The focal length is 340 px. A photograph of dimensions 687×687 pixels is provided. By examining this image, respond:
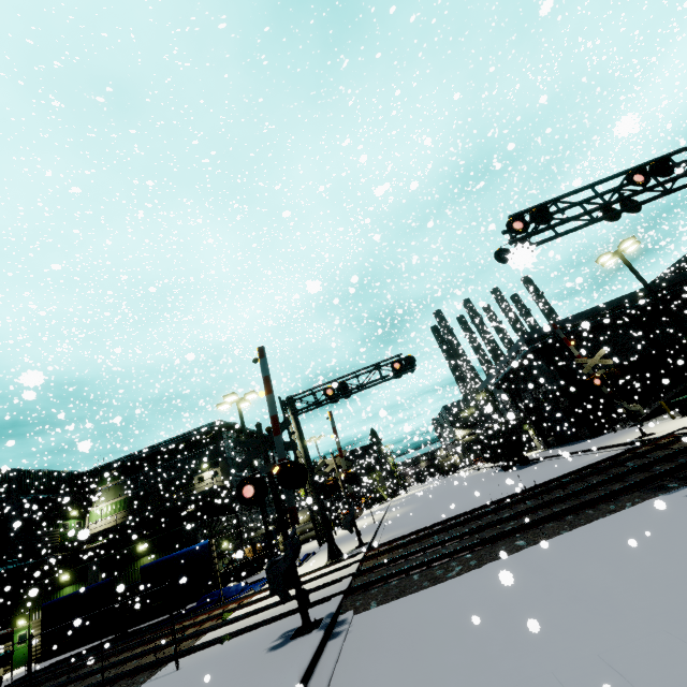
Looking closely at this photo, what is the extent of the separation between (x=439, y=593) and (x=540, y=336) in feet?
103

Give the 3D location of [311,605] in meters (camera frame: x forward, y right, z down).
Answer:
(9.99, -0.92, 7.63)

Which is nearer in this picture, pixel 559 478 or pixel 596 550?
pixel 596 550

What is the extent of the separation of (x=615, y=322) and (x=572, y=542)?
32.2 m

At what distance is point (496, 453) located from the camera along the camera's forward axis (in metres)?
35.0

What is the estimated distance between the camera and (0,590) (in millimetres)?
27062

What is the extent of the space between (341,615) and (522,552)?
490cm

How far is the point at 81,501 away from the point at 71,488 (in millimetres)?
1854

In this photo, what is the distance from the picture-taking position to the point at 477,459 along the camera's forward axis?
249 ft

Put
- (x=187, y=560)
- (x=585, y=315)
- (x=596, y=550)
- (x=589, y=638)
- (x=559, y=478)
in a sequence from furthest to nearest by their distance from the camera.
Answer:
(x=585, y=315) → (x=187, y=560) → (x=559, y=478) → (x=596, y=550) → (x=589, y=638)

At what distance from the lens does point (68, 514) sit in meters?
34.7

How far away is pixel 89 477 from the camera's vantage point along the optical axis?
38.2 meters

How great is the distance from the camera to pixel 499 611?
6066 mm

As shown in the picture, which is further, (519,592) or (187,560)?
(187,560)

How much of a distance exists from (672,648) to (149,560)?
32378 mm

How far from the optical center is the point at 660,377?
102 ft

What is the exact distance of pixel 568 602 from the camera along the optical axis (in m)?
5.46

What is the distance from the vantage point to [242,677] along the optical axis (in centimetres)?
677

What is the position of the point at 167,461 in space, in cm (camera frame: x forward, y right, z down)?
(3756, -1919, 1285)

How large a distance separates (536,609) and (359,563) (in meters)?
9.89

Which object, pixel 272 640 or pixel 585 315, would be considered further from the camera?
pixel 585 315

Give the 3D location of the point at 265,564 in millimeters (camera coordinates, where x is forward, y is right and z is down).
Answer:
(31438, -7123, 20189)

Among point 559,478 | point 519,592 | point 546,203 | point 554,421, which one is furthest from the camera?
point 554,421
